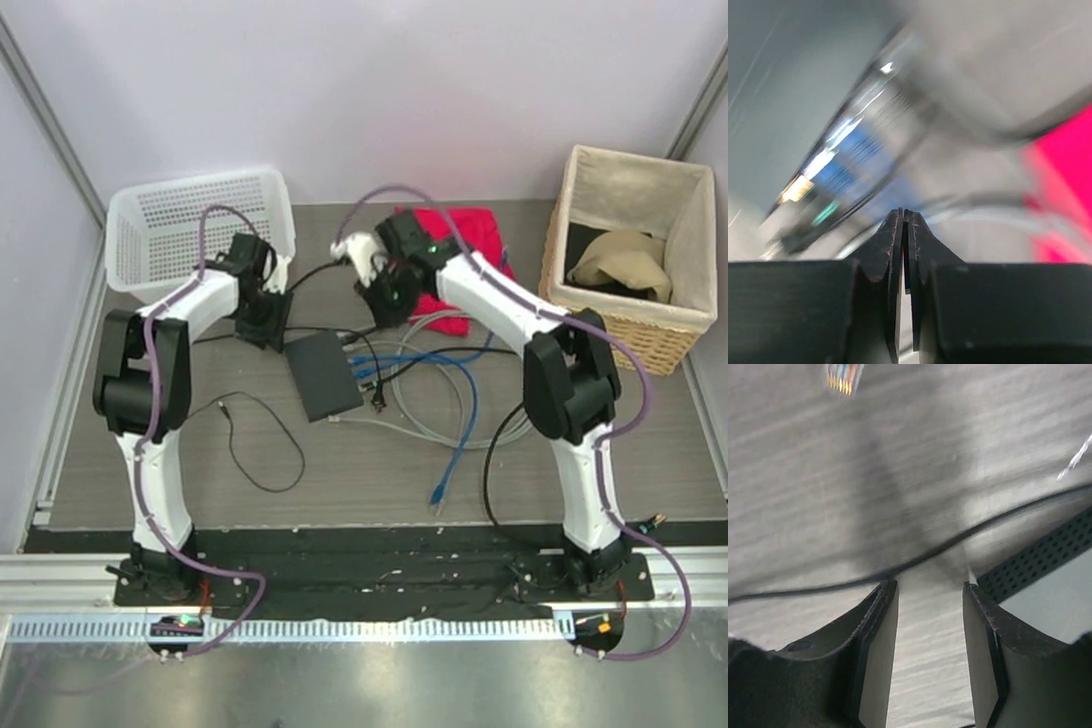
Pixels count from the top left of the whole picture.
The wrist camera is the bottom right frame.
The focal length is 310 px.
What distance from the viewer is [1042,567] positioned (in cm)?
13.2

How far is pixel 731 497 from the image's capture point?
0.427 ft

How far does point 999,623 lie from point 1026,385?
88mm

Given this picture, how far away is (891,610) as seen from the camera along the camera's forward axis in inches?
4.85

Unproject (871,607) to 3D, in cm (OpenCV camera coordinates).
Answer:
(-1.3, 2.1, 10.7)

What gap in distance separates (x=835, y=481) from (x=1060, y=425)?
9.4 cm

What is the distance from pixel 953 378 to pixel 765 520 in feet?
0.311

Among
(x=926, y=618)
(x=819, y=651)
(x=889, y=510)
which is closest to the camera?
(x=819, y=651)

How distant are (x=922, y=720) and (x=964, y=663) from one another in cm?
6.0

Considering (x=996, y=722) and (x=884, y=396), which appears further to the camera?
(x=884, y=396)

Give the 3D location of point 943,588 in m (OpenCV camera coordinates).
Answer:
(0.017, 0.022, 0.155)

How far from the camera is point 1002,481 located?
12.9cm

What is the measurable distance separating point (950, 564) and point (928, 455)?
0.053 m

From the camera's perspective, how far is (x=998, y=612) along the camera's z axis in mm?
99

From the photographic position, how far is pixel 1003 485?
0.130 meters

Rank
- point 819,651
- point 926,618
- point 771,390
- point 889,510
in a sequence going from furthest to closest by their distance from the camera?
1. point 926,618
2. point 889,510
3. point 771,390
4. point 819,651

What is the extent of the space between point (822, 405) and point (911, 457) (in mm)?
37

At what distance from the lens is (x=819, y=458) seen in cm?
12.3

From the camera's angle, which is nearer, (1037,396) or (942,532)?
(1037,396)

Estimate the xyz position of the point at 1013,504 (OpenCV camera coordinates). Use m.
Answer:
(0.046, -0.019, 0.134)

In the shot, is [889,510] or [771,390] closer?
[771,390]

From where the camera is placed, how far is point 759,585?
151 mm

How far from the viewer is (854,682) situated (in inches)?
2.70
